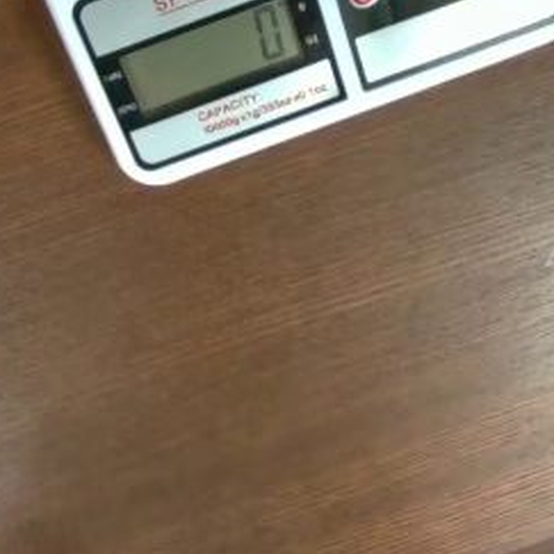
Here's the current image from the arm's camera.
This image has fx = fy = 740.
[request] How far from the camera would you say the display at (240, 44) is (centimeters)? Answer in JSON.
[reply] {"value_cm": 22.1}
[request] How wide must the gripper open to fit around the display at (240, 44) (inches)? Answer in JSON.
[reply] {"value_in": 0.7}
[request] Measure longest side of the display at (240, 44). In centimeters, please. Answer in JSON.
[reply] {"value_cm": 5.2}
